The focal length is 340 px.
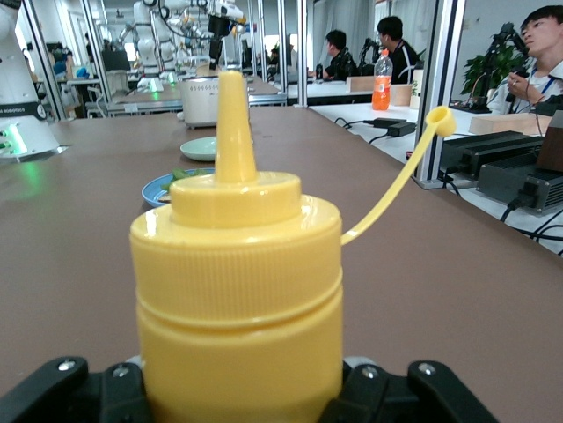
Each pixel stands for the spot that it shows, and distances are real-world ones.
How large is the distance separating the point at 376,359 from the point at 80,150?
1085 millimetres

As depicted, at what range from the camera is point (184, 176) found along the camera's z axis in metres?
0.654

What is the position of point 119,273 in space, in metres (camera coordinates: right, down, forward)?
(-0.208, 0.077, 0.429)

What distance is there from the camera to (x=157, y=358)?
0.082m

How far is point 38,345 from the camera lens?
0.321 metres

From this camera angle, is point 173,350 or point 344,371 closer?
point 173,350

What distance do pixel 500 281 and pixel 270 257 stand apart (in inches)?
16.10

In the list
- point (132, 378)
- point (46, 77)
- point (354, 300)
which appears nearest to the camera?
point (132, 378)

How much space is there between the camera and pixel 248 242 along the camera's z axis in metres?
0.072

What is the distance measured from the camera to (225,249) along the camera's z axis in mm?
72

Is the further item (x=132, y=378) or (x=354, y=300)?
(x=354, y=300)

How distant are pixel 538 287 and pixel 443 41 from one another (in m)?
0.433

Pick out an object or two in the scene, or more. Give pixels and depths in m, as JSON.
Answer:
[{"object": "bottle", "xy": [238, 300], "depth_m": 0.074}]

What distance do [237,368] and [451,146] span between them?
78.8cm

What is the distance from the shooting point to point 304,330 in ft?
0.262

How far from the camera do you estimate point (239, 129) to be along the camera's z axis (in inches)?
3.42

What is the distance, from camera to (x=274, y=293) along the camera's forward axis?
0.248ft

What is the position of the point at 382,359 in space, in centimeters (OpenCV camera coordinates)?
(8.6, 12.8, 29.4)
